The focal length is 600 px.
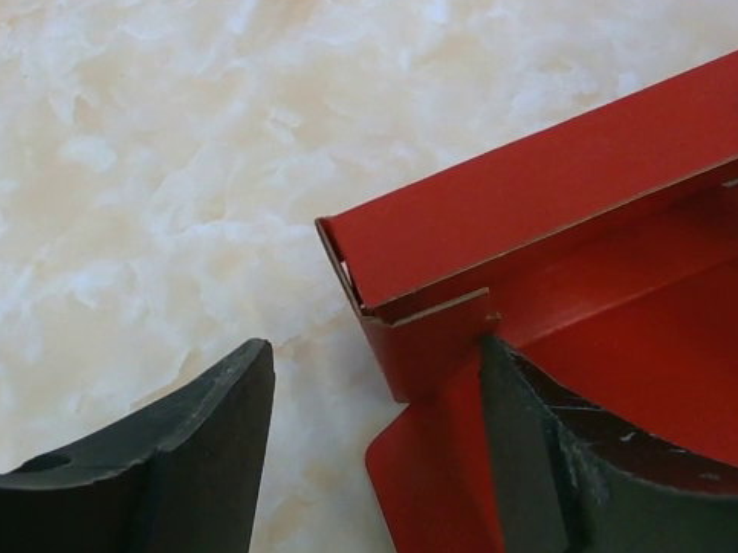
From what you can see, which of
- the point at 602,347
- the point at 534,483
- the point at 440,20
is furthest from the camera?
the point at 440,20

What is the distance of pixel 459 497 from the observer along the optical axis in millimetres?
170

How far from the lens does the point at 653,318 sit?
0.183 meters

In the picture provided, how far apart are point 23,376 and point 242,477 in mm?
134

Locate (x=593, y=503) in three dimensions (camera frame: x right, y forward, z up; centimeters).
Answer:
(2.6, 6.8, -2.6)

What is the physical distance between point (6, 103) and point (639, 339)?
0.267 meters

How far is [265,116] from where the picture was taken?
0.234m

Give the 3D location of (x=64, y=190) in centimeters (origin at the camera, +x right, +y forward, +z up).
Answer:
(-12.0, 23.4, 3.4)

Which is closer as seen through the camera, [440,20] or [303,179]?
[303,179]

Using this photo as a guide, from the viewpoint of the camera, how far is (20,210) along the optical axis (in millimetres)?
233

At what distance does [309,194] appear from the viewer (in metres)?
0.218

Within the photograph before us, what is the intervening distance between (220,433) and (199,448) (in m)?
0.011

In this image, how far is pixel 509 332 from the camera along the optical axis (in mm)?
186

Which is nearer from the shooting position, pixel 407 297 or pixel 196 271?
pixel 407 297

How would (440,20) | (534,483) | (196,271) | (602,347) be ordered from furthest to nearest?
(440,20), (196,271), (602,347), (534,483)

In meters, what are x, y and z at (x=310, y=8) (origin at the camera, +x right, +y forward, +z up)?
(-0.025, 0.253, 0.114)

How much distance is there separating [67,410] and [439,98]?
172 mm

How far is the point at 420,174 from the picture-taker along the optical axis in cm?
21.5

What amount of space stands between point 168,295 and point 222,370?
10.1 centimetres

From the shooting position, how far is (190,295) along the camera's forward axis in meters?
0.209

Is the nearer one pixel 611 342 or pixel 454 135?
pixel 611 342

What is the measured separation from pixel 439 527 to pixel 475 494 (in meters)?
0.014

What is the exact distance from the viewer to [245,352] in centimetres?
13.2
